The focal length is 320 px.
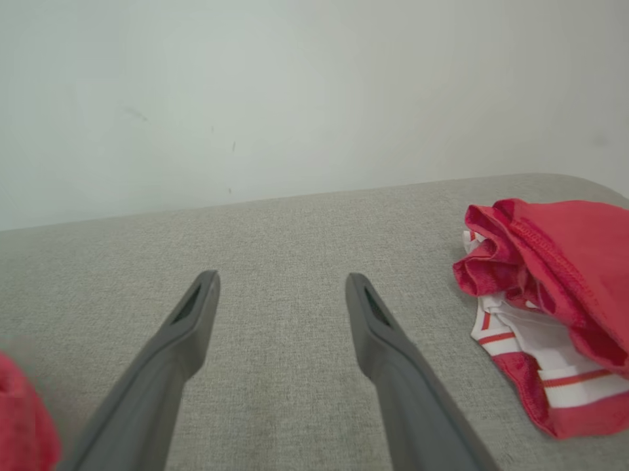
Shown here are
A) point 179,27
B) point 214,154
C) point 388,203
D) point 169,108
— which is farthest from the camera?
point 214,154

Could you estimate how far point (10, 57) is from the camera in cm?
47.9

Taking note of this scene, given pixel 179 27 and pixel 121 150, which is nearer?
pixel 179 27

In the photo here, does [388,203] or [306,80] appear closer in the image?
[388,203]

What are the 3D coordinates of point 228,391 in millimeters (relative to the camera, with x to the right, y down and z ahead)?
(-49, 89, 179)

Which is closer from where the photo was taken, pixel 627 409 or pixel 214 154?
pixel 627 409

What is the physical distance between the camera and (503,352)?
192 mm

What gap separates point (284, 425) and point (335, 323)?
0.07 metres

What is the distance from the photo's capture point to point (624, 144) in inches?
26.32

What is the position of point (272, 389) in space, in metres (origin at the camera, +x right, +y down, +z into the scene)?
(-0.024, 0.087, 0.180)

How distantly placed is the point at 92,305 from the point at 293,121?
0.46m

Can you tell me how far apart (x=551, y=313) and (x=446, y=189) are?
258 millimetres

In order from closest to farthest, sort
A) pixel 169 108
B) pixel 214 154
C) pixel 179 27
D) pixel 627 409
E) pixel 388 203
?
pixel 627 409
pixel 388 203
pixel 179 27
pixel 169 108
pixel 214 154

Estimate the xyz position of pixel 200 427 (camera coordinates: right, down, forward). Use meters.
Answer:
(-0.060, 0.101, 0.164)

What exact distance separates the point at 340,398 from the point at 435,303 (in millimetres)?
98

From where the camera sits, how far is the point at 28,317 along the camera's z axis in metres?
0.23

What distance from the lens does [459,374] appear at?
7.41 inches

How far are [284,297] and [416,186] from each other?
253mm

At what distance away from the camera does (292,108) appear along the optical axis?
0.58 metres

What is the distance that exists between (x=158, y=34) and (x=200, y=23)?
0.07 m

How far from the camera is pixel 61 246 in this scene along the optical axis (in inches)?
12.89

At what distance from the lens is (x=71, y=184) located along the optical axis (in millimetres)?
617

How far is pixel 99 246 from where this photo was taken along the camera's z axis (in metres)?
0.32
